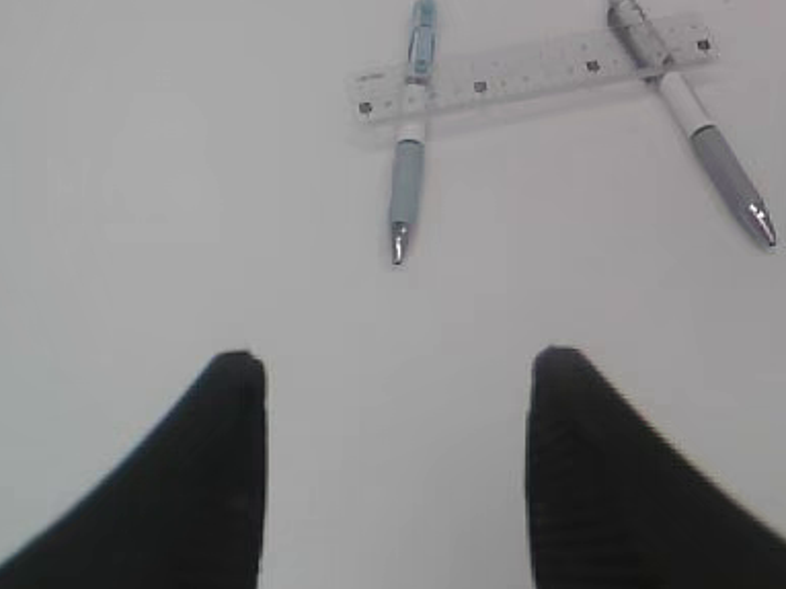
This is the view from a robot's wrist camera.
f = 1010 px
the grey pen seen at <629, 21> L/R of the jaws ... Right
the grey pen seen at <629, 21> forward distance from tips along the approach axis ... 13.5 in
